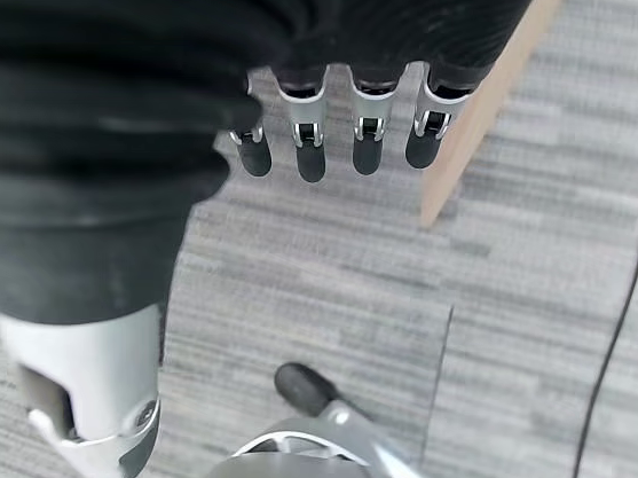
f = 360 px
Q: From the camera's point of view, is the spot at x=386, y=198 more than 400 millimetres away?
A: yes
Q: How much distance separates the camera from the spot at x=187, y=240? No need to be exact.
A: 661 millimetres
Q: What's the distance from my viewpoint to the spot at x=627, y=375? No need to be exact.
A: 569 millimetres
Q: Is the spot at x=360, y=143 set back farther from the camera than the spot at x=202, y=345?
A: no
Q: distance camera the spot at x=570, y=193
No need to be exact.
A: 632 millimetres
Q: Calculate the distance from the spot at x=570, y=193 to the spot at x=187, y=240. No need to be exact.
A: 672 millimetres
